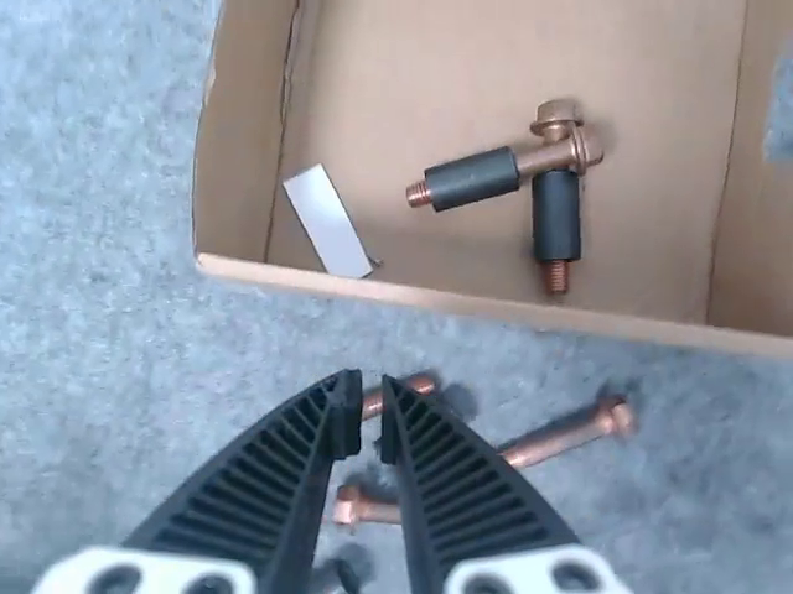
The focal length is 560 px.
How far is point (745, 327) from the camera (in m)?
0.20
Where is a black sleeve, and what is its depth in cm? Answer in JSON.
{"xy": [477, 181], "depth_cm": 21.4}
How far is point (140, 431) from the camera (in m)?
0.23
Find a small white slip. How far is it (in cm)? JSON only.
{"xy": [326, 223], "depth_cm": 23.2}
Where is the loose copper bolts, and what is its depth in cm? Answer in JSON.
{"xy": [564, 433], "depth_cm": 21.7}
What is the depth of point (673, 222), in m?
0.23
